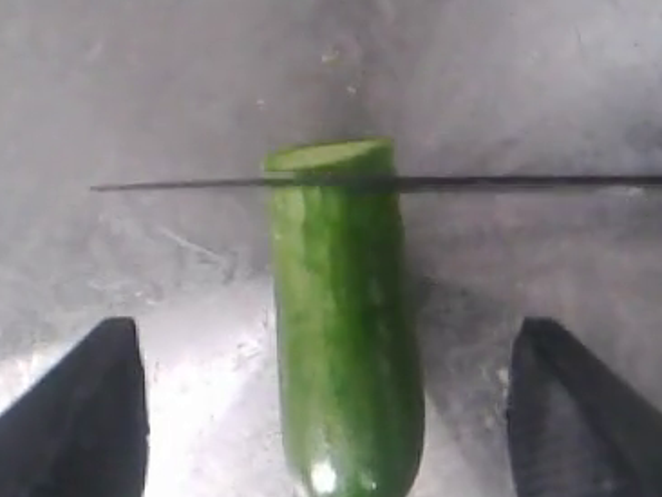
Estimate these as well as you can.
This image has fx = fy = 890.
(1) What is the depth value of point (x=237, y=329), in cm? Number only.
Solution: 19.3
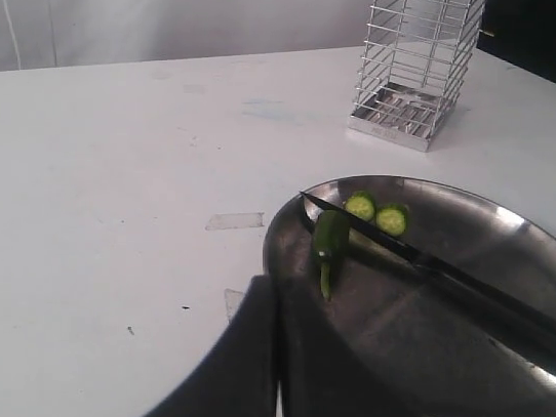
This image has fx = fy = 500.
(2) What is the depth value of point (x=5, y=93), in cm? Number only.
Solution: 58.5
